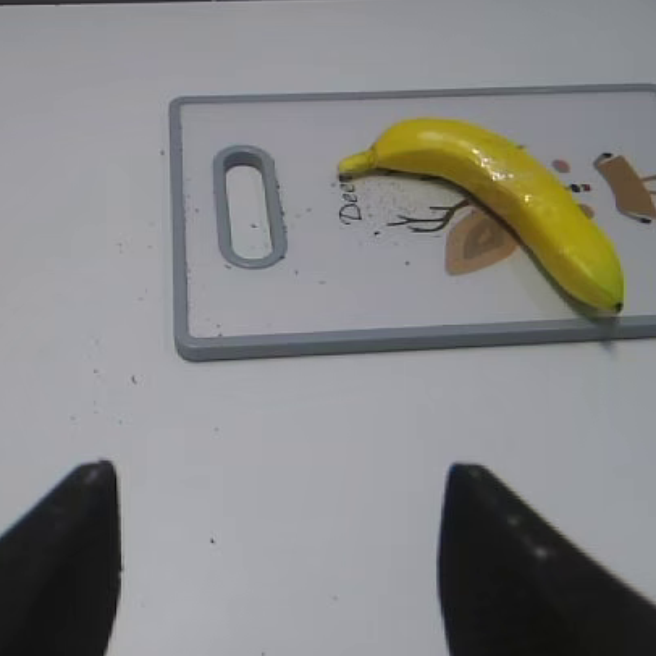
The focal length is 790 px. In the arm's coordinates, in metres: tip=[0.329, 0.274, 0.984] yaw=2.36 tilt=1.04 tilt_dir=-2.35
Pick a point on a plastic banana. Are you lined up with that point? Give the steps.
Plastic banana: pixel (501, 204)
Spot straight below the gripper: below the picture
Error right in the picture ≈ 0.137 m
Error up in the picture ≈ 0.294 m
Picture right, in the arm's axes = (cos(yaw), sin(yaw)) = (cos(2.36), sin(2.36)) = (-0.710, 0.704)
Picture up, in the arm's axes = (-sin(yaw), cos(yaw)) = (-0.704, -0.710)
Move = error right × picture right + error up × picture up = 0.137 × (-0.710, 0.704) + 0.294 × (-0.704, -0.710) = (-0.304, -0.112) m
New position = tip + move = (0.329, 0.274) + (-0.304, -0.112) = (0.025, 0.162) m
Length of the move = √((-0.304)² + (-0.112)²) = 0.324 m
Lined up (within 0.02 m)? 0.324 ≥ 0.02, so no
